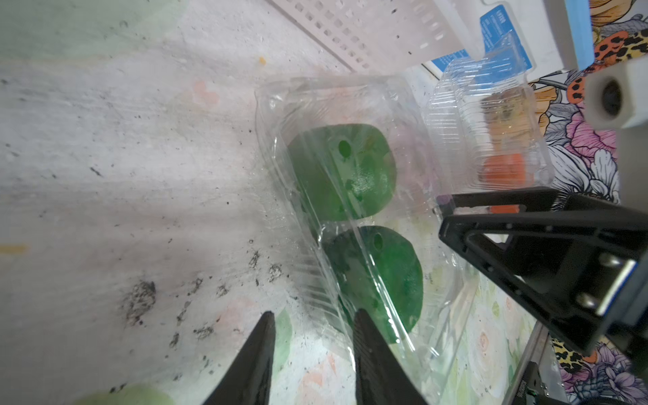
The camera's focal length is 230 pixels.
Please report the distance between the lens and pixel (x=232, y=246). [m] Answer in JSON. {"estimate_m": 0.135}
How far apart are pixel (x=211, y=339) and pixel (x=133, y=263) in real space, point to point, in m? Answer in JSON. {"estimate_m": 0.053}
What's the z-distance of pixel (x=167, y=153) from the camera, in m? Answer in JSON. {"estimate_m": 0.124}
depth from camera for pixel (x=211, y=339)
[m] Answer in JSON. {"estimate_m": 0.119}
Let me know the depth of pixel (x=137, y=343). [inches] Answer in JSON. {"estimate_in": 4.0}
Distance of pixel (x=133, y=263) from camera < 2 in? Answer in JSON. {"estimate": false}
